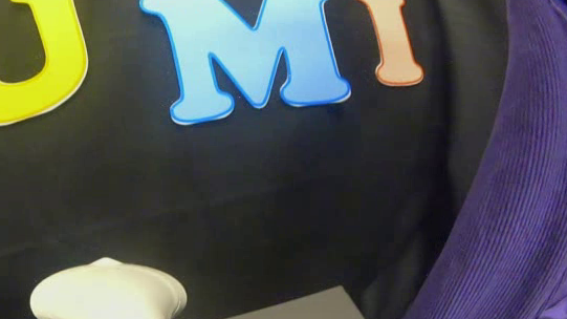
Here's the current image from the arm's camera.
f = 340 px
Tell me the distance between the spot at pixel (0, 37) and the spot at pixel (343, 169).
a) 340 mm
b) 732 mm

b)

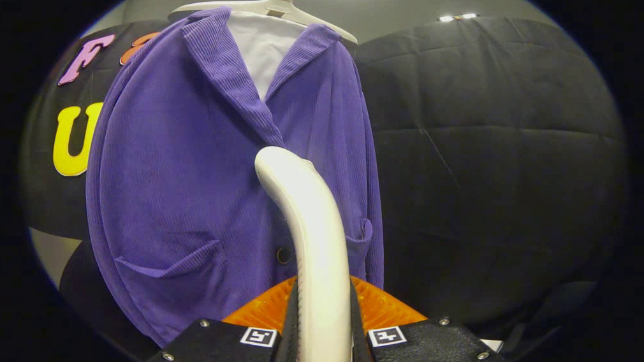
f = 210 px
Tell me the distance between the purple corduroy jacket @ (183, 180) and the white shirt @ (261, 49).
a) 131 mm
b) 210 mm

b)

